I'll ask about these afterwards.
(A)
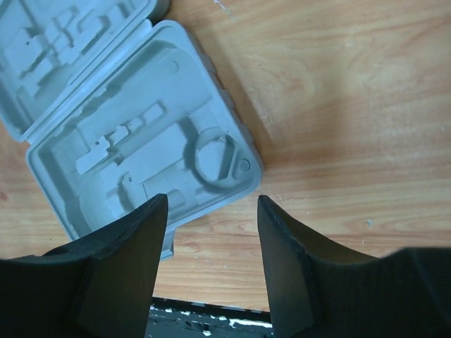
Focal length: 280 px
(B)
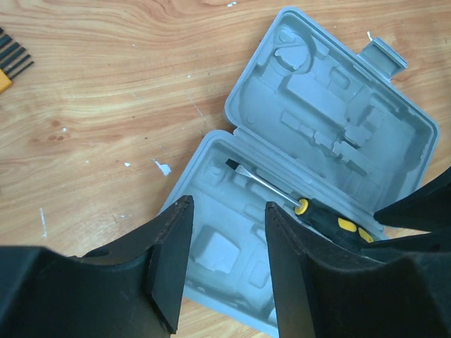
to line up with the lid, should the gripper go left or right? Right.
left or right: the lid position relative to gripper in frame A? Left.
